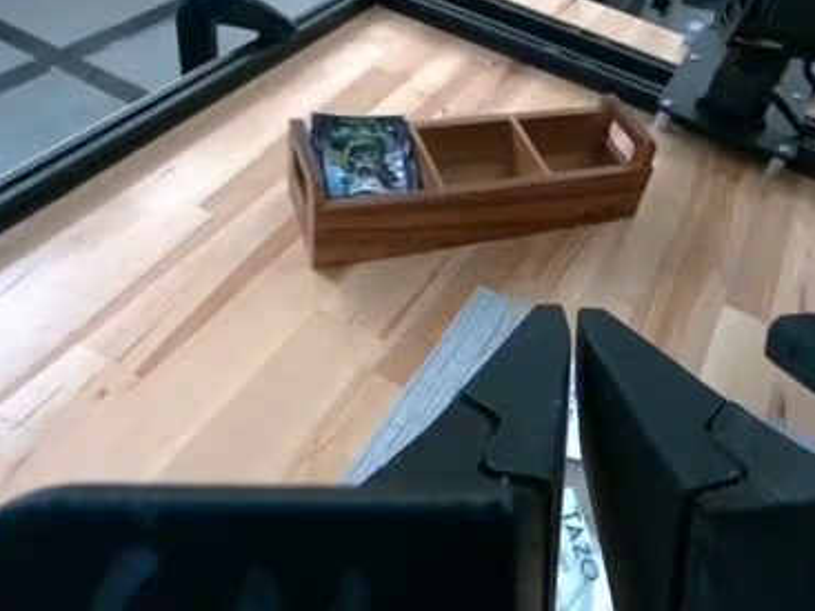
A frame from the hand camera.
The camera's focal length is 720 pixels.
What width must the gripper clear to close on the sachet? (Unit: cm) 6.4 centimetres.
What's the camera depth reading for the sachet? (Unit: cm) 46.2 centimetres.
